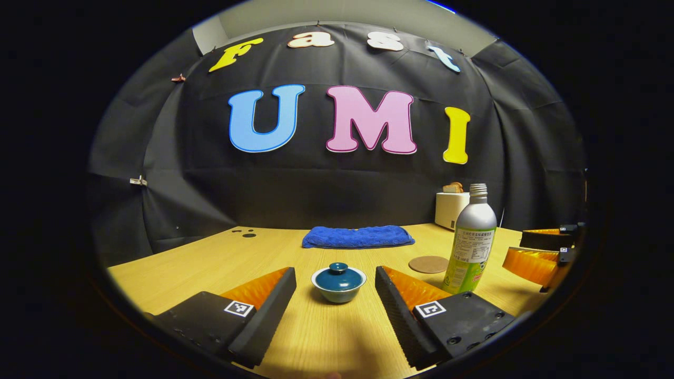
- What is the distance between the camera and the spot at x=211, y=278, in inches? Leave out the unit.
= 8.8
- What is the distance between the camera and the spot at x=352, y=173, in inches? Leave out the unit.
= 25.4
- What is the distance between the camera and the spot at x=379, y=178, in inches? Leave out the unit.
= 26.0
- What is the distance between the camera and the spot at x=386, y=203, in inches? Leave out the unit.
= 27.0
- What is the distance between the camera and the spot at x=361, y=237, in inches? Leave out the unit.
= 20.4
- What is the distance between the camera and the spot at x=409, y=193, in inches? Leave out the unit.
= 26.9
